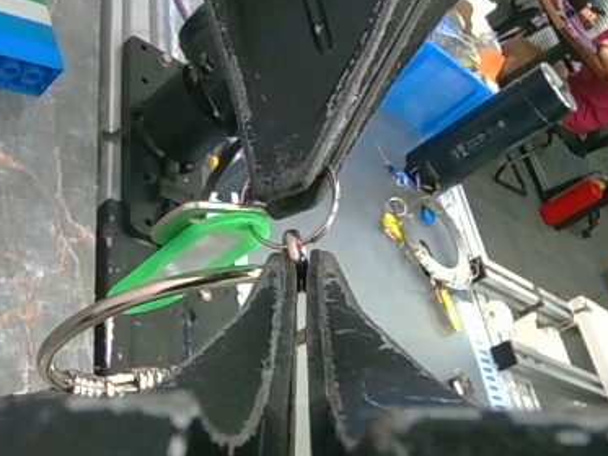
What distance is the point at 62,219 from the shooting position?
450 mm

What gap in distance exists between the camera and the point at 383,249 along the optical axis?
743mm

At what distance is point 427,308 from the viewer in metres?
0.755

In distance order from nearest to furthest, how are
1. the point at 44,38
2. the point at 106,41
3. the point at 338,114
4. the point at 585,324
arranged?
the point at 338,114 < the point at 44,38 < the point at 106,41 < the point at 585,324

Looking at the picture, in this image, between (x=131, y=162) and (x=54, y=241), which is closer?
(x=54, y=241)

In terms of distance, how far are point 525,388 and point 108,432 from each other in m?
0.865

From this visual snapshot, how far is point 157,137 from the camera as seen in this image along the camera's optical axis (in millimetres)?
526

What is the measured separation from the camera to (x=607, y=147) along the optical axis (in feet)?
13.522

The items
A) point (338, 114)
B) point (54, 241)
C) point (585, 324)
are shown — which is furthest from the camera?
point (585, 324)

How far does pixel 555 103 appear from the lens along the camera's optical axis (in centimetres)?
78.8

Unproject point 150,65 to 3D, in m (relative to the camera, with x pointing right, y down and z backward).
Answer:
(-0.128, -0.136, -0.582)

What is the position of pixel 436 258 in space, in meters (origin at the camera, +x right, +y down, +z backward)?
(0.153, 0.034, -0.824)

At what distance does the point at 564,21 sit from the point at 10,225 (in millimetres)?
3315

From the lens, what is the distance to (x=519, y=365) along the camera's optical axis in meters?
0.813

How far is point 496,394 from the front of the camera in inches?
30.31

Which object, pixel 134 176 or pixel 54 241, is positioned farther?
pixel 134 176

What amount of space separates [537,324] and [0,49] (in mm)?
753

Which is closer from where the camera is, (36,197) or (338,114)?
(338,114)

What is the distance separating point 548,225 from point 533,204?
0.502 ft

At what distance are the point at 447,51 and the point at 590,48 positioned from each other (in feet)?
8.847

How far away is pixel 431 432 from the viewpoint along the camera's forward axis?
34mm

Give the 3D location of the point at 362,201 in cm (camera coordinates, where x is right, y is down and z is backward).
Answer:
(6.3, -3.0, -76.2)

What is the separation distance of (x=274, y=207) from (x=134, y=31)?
50.3 centimetres
